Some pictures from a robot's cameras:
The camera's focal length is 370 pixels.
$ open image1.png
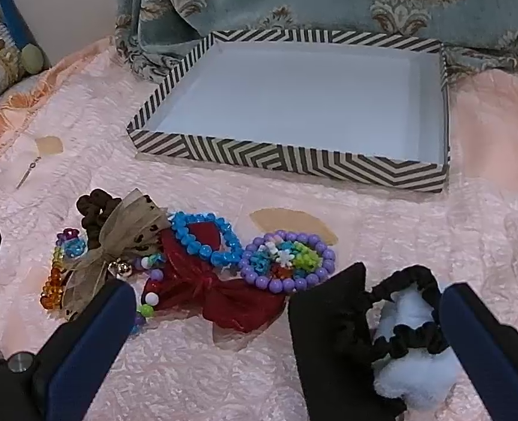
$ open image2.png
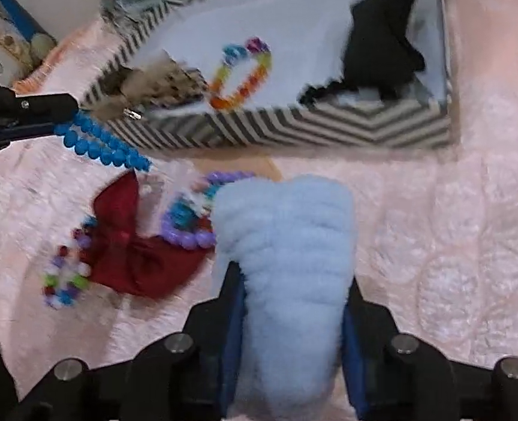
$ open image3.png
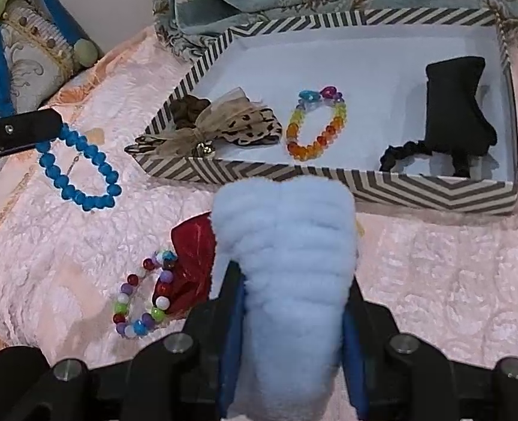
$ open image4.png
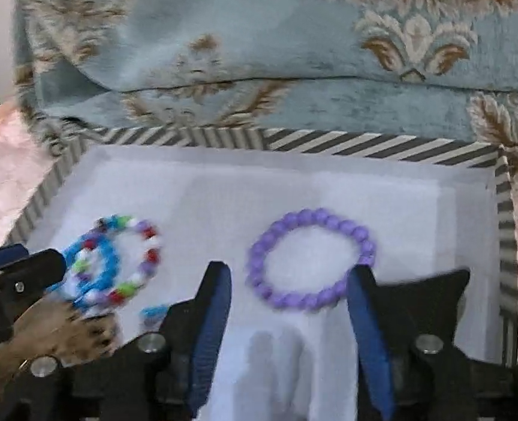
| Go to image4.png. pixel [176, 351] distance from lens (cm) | 8.1 |
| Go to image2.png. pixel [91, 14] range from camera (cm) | 66.4 |
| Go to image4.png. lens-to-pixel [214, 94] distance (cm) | 28.7 |
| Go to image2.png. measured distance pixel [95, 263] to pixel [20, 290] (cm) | 10.8 |
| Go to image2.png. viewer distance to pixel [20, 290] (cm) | 26.1 |
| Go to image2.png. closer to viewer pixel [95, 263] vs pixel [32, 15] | pixel [95, 263] |
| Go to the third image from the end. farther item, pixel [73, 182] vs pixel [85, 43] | pixel [85, 43] |
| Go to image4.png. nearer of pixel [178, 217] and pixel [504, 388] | pixel [504, 388] |
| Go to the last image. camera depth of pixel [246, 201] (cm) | 24.1 |
